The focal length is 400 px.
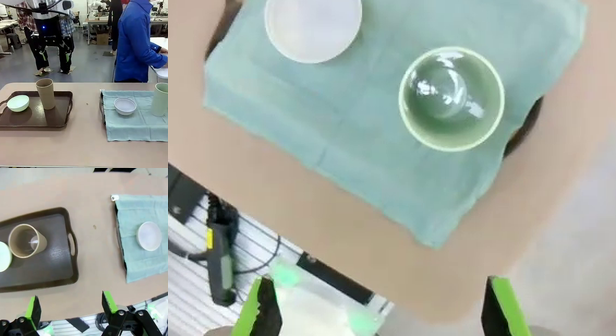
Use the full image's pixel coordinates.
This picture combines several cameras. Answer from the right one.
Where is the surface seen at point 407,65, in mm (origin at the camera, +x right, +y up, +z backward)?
(19, 125, -470)

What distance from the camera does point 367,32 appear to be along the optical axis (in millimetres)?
465

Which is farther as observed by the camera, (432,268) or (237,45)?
(432,268)

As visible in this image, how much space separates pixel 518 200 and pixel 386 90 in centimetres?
22.3

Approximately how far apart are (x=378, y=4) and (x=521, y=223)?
0.34 m

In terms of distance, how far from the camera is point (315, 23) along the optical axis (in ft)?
1.46

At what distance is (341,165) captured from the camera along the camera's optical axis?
1.645 feet

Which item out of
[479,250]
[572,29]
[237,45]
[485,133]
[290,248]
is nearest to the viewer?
[485,133]

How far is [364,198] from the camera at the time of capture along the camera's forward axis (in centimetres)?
52.0

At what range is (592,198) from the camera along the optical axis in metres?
1.39

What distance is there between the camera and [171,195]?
2.255 feet

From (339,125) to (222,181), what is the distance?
7.80 inches

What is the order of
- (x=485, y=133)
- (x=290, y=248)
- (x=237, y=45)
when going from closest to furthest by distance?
(x=485, y=133), (x=237, y=45), (x=290, y=248)

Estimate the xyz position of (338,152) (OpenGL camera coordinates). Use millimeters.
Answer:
(-66, 20, -489)

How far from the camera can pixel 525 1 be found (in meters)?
0.43

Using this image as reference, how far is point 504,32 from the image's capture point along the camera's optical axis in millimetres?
451

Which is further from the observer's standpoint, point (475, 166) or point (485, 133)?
point (475, 166)

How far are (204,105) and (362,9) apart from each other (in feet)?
0.84

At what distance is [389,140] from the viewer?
48.8 centimetres

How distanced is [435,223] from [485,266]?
9.9 cm

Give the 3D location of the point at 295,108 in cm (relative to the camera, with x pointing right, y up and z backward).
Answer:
(-12.1, 7.5, -48.3)

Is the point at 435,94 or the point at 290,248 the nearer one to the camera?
the point at 435,94

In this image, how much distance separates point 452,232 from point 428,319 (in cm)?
14.4
